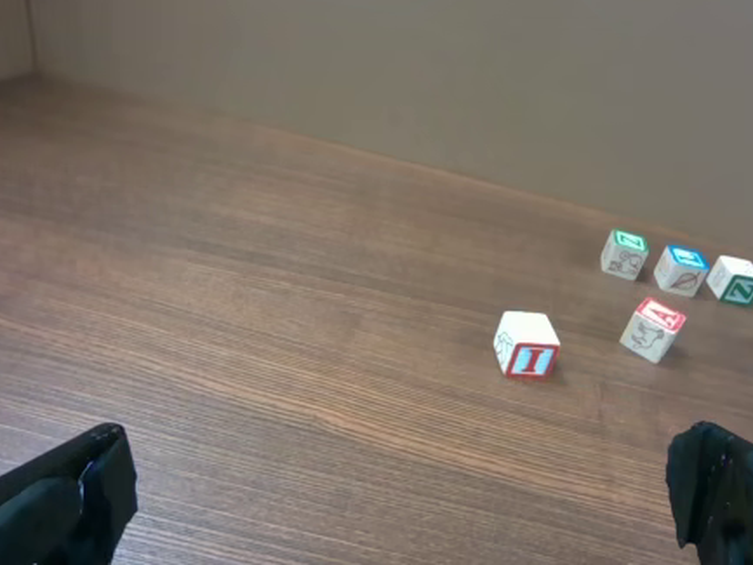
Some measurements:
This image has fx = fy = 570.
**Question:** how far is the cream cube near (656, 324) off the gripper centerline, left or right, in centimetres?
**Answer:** Roughly 16.9 centimetres right for the cream cube near (656, 324).

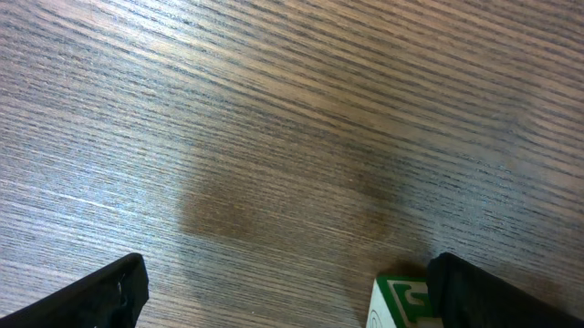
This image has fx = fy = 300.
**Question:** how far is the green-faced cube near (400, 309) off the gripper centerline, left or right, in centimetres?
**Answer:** Roughly 3.8 centimetres right for the green-faced cube near (400, 309).

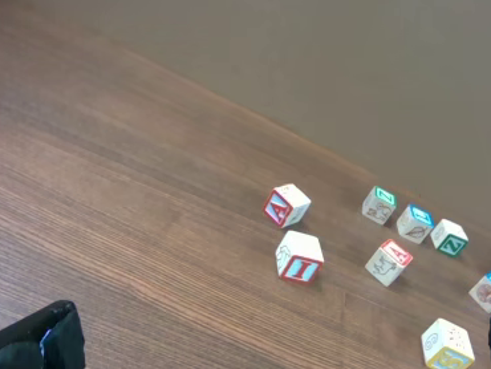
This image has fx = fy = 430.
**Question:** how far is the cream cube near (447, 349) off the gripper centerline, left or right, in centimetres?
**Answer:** Roughly 12.4 centimetres right for the cream cube near (447, 349).

